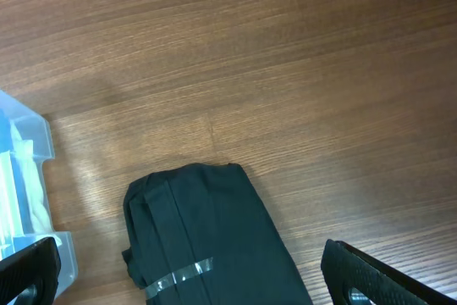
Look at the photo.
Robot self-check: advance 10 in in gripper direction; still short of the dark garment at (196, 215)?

nope

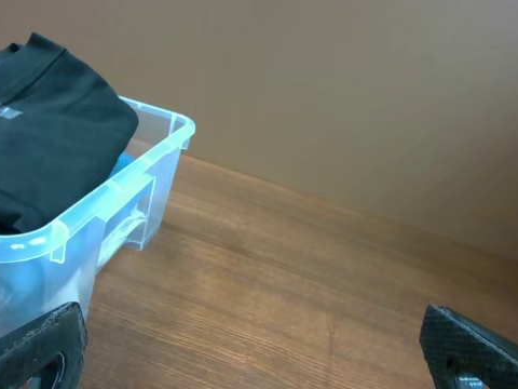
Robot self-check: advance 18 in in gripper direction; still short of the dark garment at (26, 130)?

nope

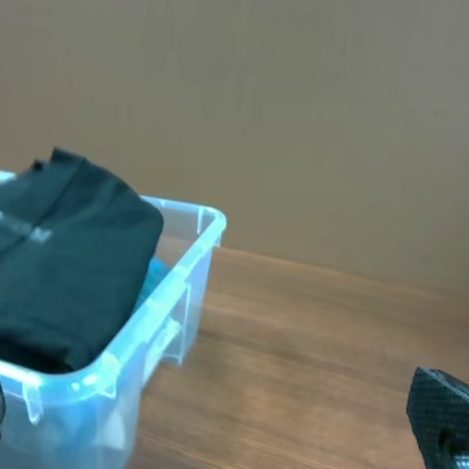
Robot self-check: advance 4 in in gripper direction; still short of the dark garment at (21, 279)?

yep

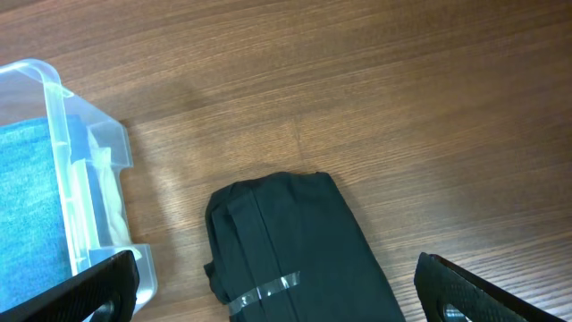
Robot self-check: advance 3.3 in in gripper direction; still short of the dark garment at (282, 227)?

yep

